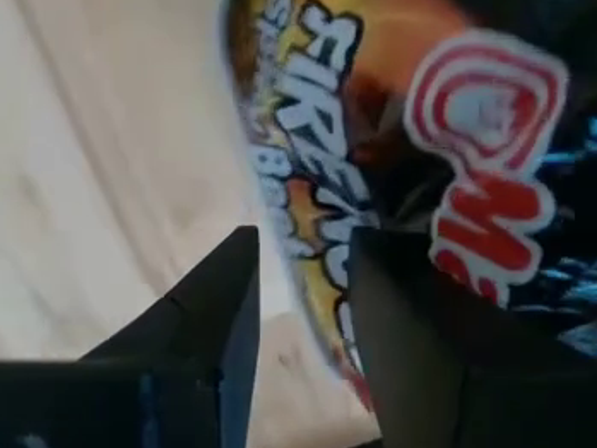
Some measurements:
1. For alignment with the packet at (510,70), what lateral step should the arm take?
right 2.6 centimeters
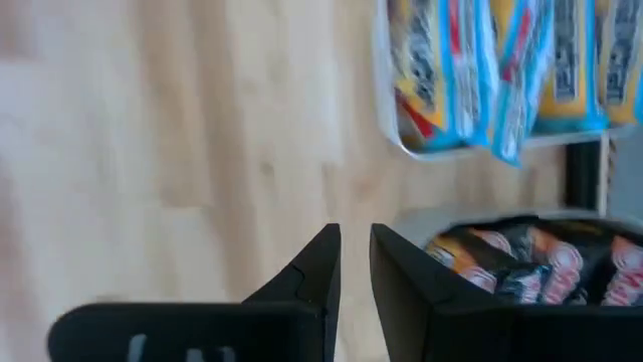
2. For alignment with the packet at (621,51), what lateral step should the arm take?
right 19.5 centimeters
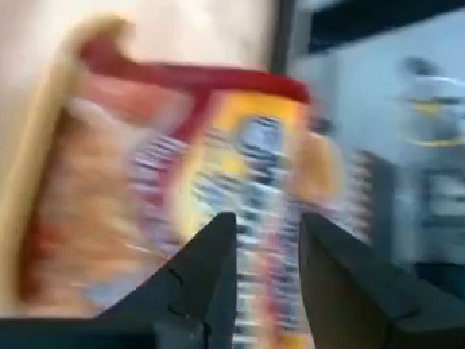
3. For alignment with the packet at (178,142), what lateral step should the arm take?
left 3.1 centimeters
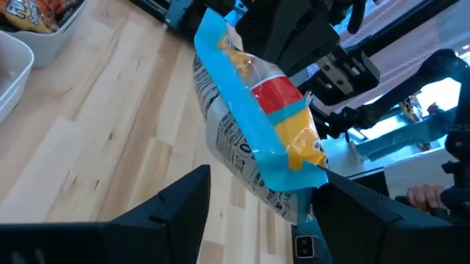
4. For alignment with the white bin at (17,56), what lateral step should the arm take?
left 26.6 centimeters
